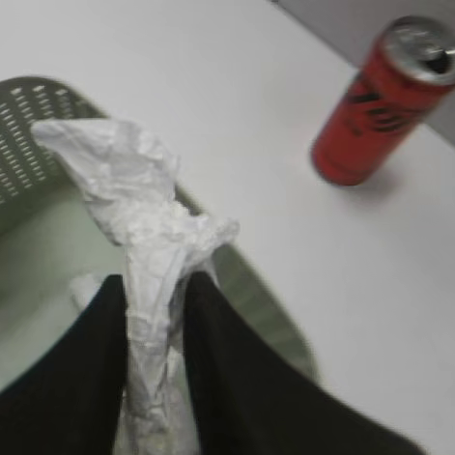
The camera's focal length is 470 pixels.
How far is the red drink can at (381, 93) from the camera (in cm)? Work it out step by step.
Real size ≈ 5.4 cm
Edge pixels: (359, 71), (415, 127)
Apparent size = √((415 − 359)² + (127 − 71)²) = 79 px
Distance = focal length × real size / apparent size = 470 × 5.4 / 79 = 32.1 cm
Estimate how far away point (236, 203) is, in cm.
39.3
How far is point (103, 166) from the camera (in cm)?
12.9
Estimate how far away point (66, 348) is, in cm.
8.5
